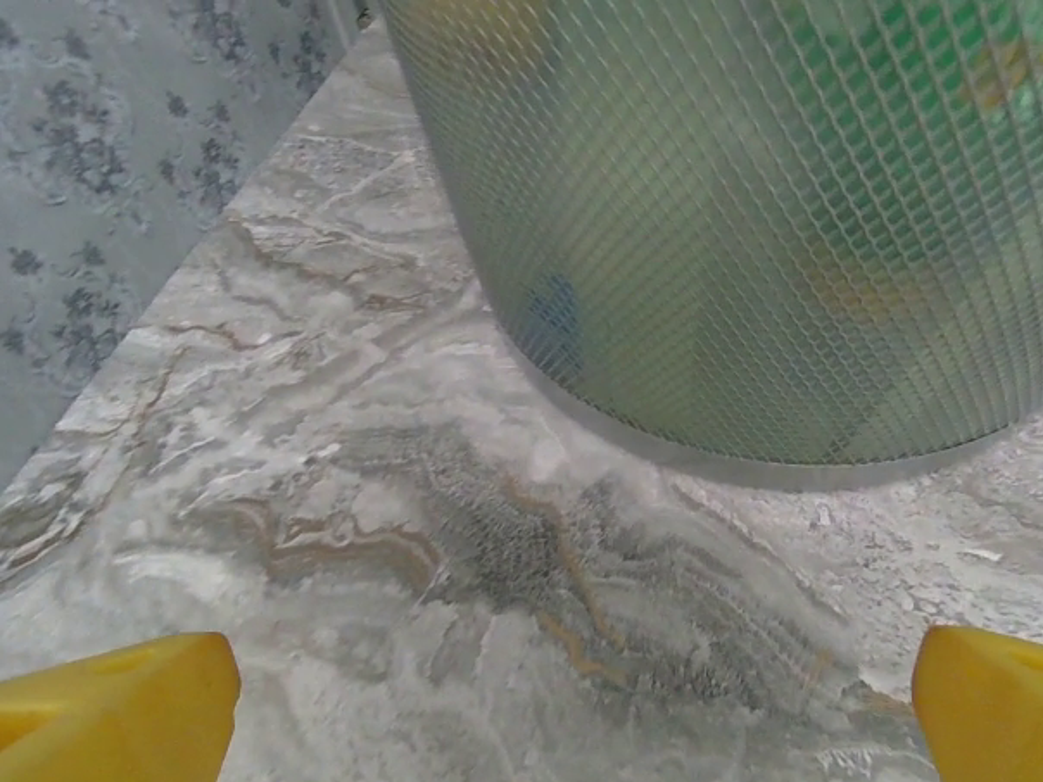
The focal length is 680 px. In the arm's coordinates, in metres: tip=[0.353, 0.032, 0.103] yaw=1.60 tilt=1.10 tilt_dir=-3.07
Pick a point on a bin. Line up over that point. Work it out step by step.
Bin: at (777, 227)
Where the gripper would land: (600, 777)
Offset right in the image ≈ 0.038 m
Offset up in the image ≈ 0.069 m
Image right, in the arm's axes = (cos(yaw), sin(yaw)) = (cos(1.60), sin(1.60)) = (-0.029, 1.000)
Image up, in the arm's axes = (-sin(yaw), cos(yaw)) = (-1.000, -0.029)
Move = offset right × image right + offset up × image up = 0.038 × (-0.029, 1.000) + 0.069 × (-1.000, -0.029) = (-0.070, 0.036) m
New position = tip + move = (0.353, 0.032) + (-0.070, 0.036) = (0.283, 0.068) m
Length of the move = √((-0.070)² + 0.036²) = 0.079 m
Already lined up (within 0.02 m)? 0.079 ≥ 0.02, so no
